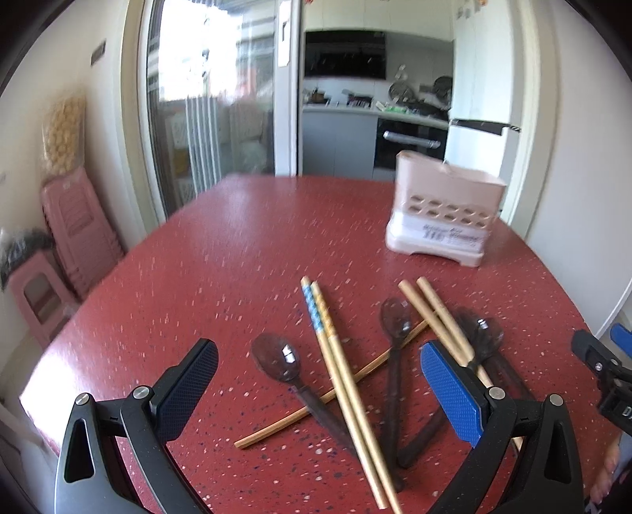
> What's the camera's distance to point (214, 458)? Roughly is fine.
~0.12 m.
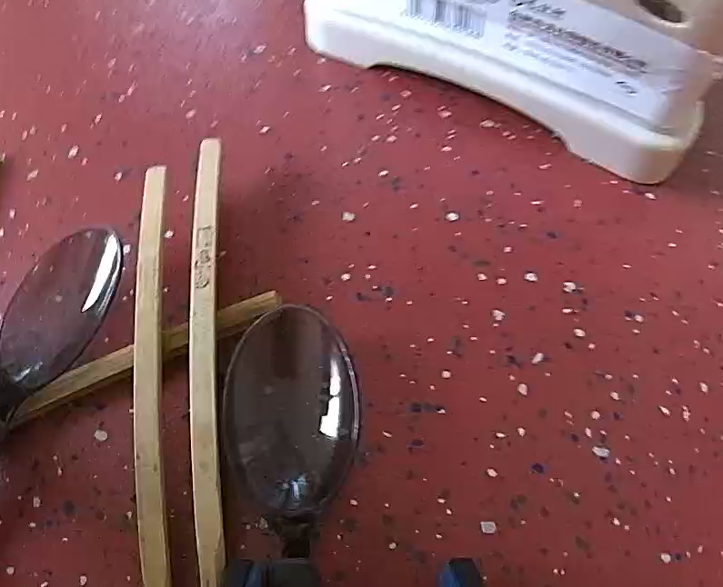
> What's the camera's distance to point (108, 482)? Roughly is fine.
~0.14 m.
